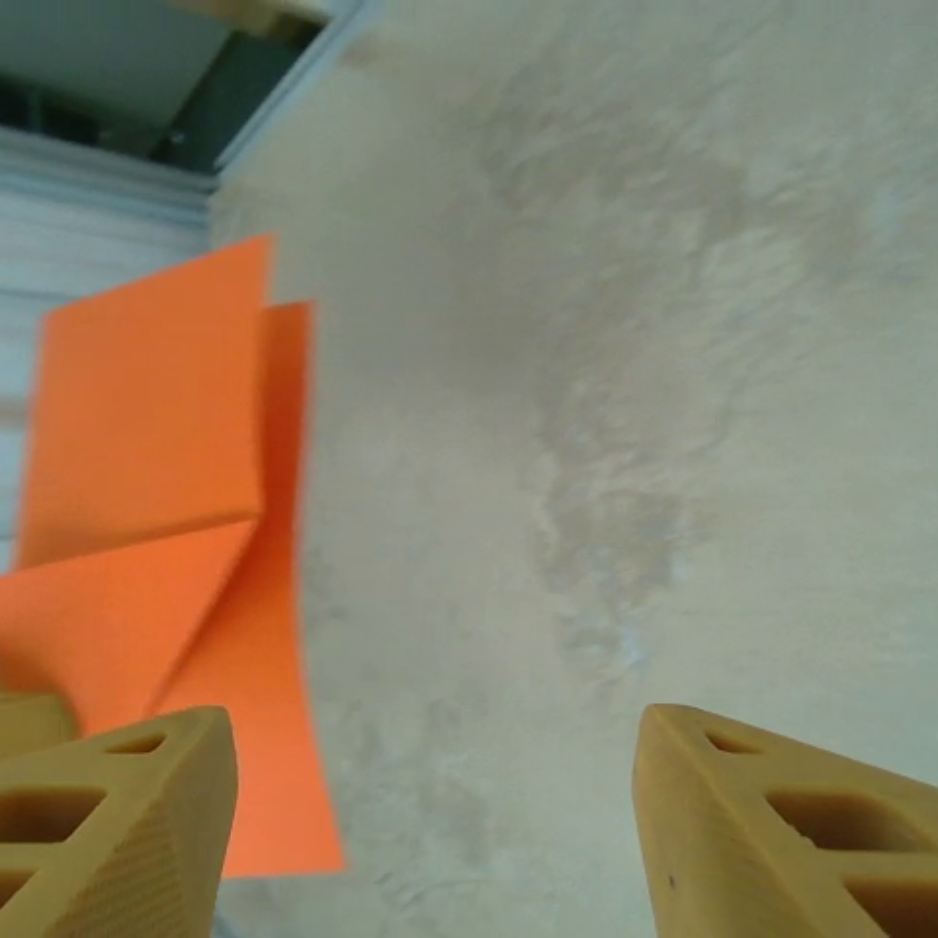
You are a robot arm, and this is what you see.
axial distance tip to the orange sheet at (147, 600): 10 cm
the orange sheet side relative to gripper (left/right): left
